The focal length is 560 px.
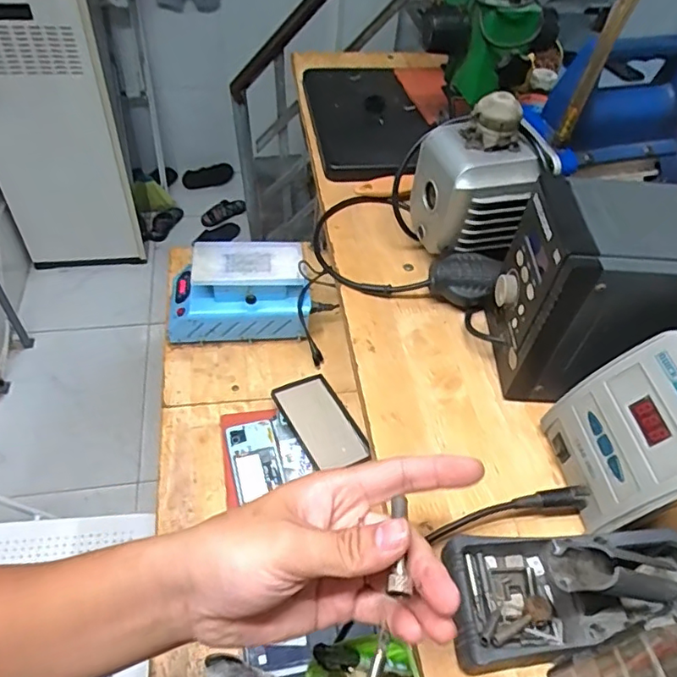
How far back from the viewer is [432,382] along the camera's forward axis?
49.8cm

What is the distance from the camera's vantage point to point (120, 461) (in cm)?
153.0

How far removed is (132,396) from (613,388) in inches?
60.08

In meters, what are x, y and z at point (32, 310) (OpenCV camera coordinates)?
(-0.998, -0.090, 1.826)

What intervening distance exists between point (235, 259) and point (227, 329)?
12.3 cm

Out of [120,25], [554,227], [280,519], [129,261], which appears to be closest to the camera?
[280,519]

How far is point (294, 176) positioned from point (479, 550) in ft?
4.87

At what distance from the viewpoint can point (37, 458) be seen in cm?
150.4

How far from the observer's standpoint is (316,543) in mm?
268

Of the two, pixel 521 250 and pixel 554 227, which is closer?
pixel 554 227

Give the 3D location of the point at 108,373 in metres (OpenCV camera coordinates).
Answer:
(-0.712, 0.109, 1.735)

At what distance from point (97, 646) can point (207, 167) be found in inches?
90.80

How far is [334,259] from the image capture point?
1.946ft

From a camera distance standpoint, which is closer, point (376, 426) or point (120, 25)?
point (376, 426)

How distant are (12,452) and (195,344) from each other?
847 mm

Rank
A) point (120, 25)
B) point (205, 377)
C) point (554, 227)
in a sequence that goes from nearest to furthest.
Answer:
point (554, 227) < point (205, 377) < point (120, 25)

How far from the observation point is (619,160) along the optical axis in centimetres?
51.7

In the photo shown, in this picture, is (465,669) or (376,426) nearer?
(465,669)

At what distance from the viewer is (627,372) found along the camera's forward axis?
1.309 feet

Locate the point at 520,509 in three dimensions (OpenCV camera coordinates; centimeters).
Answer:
(13.4, 12.6, 41.3)

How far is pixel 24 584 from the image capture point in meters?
0.31

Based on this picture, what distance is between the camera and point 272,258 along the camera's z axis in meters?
0.96

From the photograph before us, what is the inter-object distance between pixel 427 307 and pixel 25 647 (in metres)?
0.41
